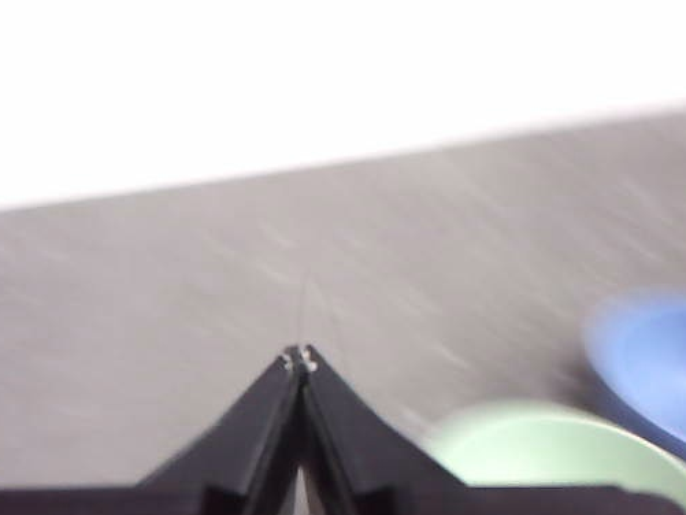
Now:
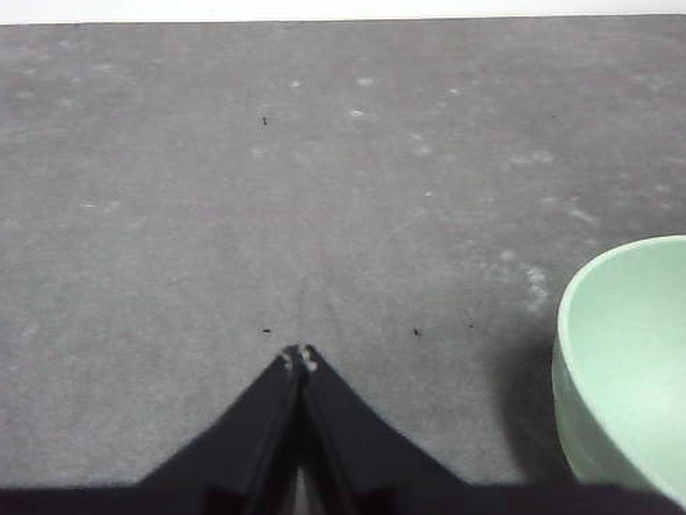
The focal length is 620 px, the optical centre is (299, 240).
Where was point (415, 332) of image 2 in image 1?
hidden
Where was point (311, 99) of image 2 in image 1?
[244, 263]
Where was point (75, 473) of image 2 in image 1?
out of view
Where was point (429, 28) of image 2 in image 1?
[337, 169]
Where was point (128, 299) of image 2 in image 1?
hidden
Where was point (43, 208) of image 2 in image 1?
[30, 416]
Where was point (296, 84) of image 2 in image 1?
[230, 247]
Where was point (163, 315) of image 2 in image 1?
hidden
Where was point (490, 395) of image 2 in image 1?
out of view
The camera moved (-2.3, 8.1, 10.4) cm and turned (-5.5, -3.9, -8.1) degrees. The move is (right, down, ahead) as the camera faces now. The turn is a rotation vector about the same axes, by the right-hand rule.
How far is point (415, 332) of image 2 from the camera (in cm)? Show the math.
Same point in image 1: hidden, so can't triangulate
Depth by eye ≈ 31.2 cm
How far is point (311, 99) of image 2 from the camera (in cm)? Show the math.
Same point in image 1: (244, 263)
Lens distortion: small
With the camera's turn undone = (244, 263) rotated by (5.5, 3.9, 8.1) degrees = (288, 199)
Shift in y = 199 - 99 = 100 px
Pixels from centre = 199 - 240 = -41 px
Depth = (focal length * move down - pixels from centre * move ahead) / shift = (620 * 8.1 - (-41) * 10.4) / 100 = (5022 - (-426.4)) / 100 = 5448.4 / 100 = 54.5 cm
